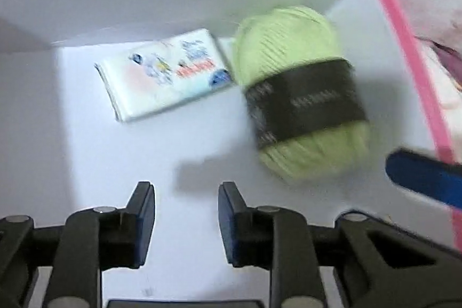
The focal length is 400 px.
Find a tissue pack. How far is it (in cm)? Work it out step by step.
Position in the image: (166, 82)
Opposite edges: (152, 41), (176, 106)
Apparent size = sqrt((176 - 152)^2 + (106 - 41)^2) = 69 px
Physical size: about 4.5 cm
Distance from the camera = focal length * physical size / apparent size = 400 * 4.5 / 69 = 26.1 cm
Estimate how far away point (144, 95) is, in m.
0.247
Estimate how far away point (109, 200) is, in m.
0.238
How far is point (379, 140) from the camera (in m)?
0.252
